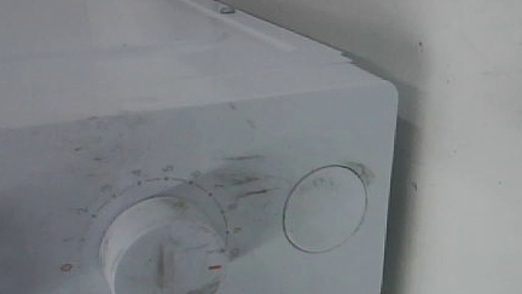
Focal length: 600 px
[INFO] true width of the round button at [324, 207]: 3.6 cm.
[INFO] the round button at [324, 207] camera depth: 22.8 cm.
